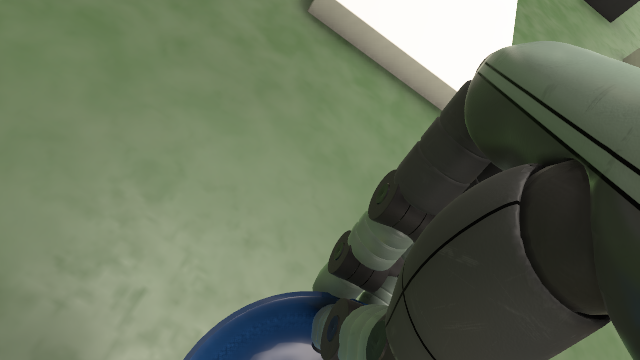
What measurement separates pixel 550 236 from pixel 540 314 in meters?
0.015

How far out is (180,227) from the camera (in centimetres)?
41.2

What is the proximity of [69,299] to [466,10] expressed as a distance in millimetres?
692

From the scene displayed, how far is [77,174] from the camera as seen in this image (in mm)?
391

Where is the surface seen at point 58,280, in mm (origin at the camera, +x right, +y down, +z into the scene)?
(-185, 71, 348)

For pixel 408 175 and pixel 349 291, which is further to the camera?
pixel 349 291

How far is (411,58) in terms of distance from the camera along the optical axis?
0.640 metres

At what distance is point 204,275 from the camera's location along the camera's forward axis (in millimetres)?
402

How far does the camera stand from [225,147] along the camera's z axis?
18.66 inches

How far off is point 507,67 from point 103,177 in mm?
355

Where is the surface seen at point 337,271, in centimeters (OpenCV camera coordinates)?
(0.6, 3.4, 18.2)

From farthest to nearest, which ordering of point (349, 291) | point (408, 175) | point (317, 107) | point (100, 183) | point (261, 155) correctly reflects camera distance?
point (317, 107) > point (261, 155) > point (100, 183) > point (349, 291) > point (408, 175)

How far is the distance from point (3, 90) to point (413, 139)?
17.17 inches

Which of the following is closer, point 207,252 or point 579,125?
point 579,125

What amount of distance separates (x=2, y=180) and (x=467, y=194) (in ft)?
1.215

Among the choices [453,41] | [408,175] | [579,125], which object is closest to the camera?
[579,125]

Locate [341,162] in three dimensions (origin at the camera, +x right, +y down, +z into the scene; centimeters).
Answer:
(2.4, -1.9, 54.0)

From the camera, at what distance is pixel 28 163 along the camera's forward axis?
1.236 ft

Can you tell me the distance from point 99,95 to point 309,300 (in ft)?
1.093

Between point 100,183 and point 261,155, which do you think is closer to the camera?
point 100,183

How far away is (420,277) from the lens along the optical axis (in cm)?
10.4

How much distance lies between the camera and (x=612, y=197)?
75mm

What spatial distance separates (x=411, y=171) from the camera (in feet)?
0.531
